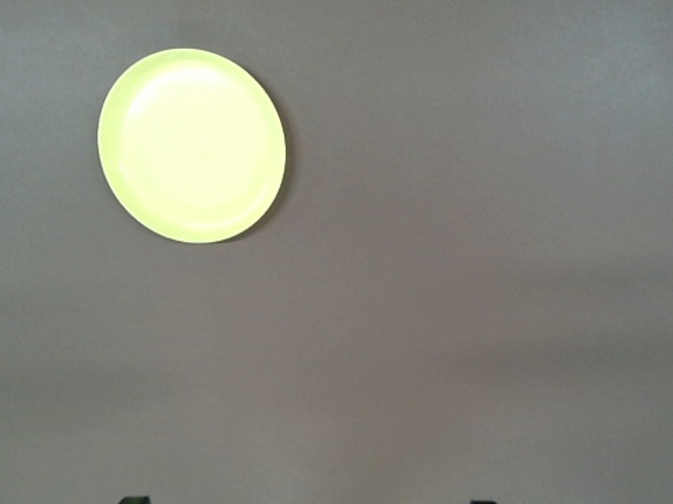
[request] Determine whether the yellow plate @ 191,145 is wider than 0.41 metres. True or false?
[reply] False.
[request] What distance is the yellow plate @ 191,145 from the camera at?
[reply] 54.8 centimetres.
